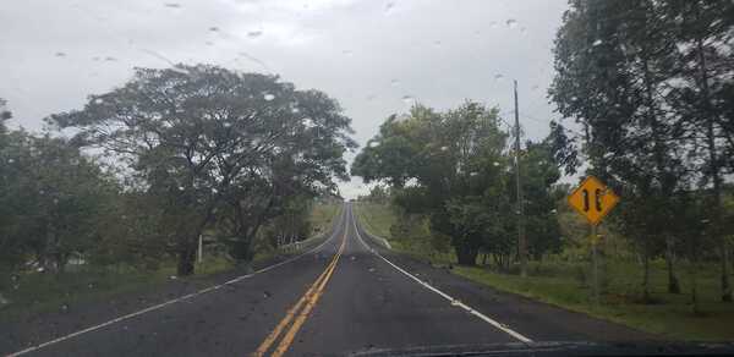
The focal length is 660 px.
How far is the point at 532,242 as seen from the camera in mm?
33594

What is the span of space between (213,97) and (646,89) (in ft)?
65.5

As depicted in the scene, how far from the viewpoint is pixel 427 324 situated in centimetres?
1069

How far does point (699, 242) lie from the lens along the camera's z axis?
1264cm

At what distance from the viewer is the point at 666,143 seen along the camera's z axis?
11703 millimetres

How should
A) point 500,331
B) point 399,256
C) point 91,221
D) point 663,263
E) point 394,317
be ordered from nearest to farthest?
1. point 500,331
2. point 394,317
3. point 91,221
4. point 663,263
5. point 399,256

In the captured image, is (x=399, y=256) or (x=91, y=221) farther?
(x=399, y=256)

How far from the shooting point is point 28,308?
1459 cm

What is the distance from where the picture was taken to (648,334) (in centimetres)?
952

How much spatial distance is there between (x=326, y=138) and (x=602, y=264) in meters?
16.2

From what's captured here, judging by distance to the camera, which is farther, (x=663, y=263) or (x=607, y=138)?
(x=663, y=263)

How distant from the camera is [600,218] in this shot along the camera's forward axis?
13.4 meters

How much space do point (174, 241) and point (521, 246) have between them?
13507mm

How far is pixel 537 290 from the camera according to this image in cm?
1803

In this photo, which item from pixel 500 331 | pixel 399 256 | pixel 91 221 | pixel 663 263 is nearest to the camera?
pixel 500 331

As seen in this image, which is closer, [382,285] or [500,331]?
[500,331]

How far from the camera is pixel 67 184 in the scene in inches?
731

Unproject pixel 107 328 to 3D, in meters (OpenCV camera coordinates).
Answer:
(-4.25, 2.45, 10.85)

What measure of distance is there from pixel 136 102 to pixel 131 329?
18.0 metres

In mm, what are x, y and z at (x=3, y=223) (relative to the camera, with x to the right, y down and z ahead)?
(-8868, 1088, 16156)

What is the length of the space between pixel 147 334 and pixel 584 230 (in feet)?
106

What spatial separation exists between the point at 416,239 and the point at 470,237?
13580mm

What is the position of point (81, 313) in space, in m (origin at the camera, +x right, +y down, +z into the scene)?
(-5.75, 2.72, 13.34)
